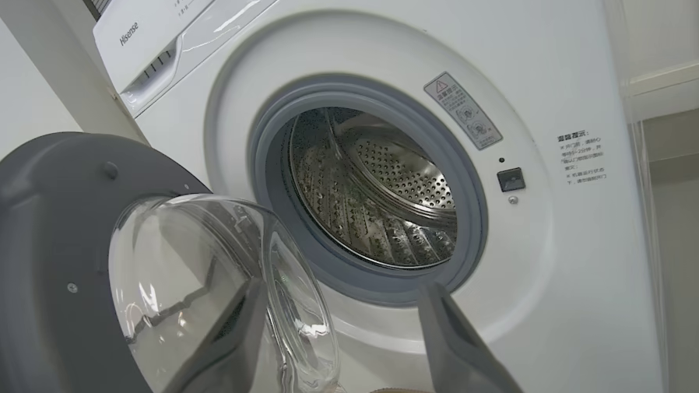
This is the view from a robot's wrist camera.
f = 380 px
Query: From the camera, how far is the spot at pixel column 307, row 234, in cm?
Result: It's roughly 59.5 cm from the lens.
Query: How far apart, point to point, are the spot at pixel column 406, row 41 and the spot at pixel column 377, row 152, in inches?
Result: It's about 18.1 in.
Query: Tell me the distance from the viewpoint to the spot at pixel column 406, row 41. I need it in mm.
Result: Roughly 339 mm from the viewpoint.
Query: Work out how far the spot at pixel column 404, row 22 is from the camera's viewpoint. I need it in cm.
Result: 31.8 cm, roughly.
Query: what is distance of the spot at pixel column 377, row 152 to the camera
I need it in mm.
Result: I'd estimate 796 mm.
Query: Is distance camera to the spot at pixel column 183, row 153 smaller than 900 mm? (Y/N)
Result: Y
